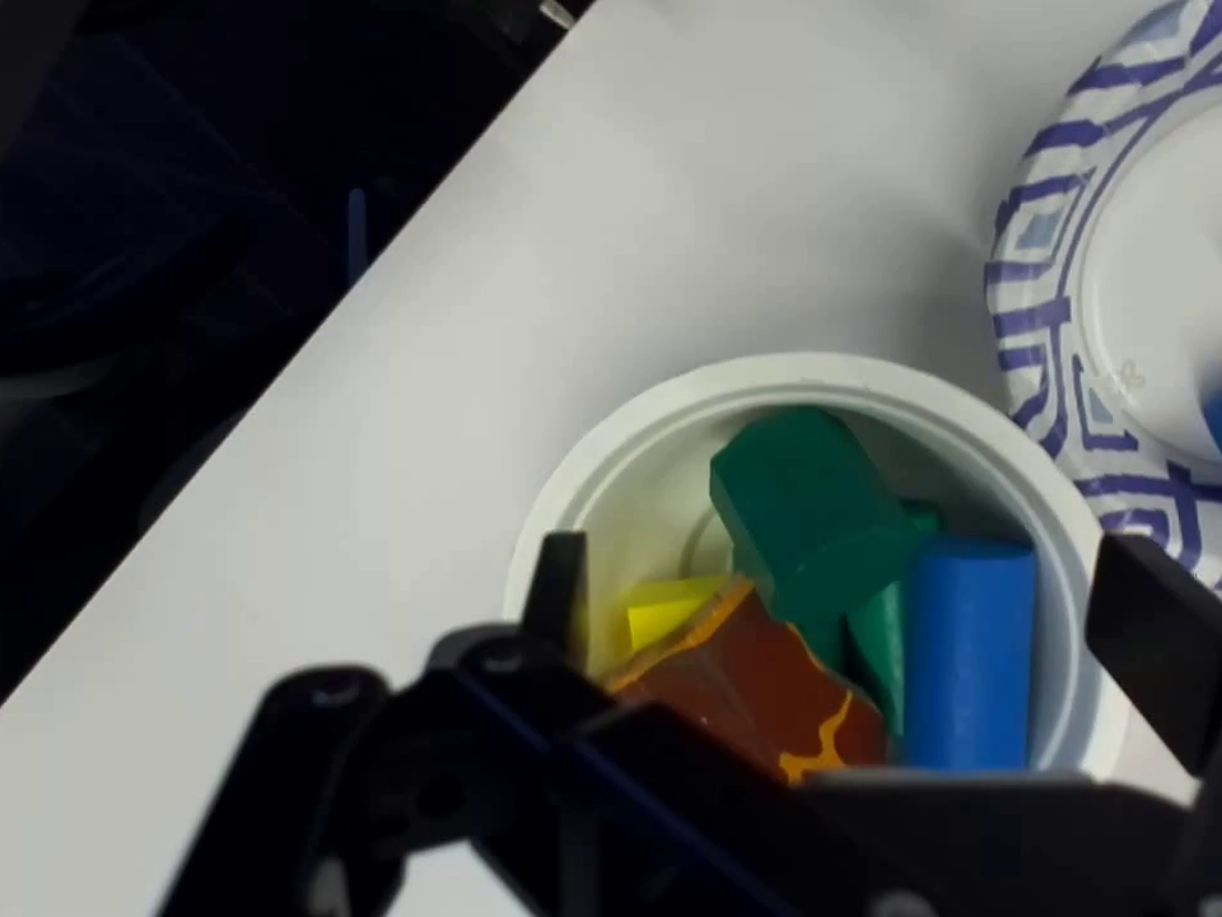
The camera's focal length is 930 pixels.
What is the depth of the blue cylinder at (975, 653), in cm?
24.2
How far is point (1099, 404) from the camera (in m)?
0.260
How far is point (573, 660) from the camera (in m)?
0.130
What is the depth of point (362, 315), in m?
0.302
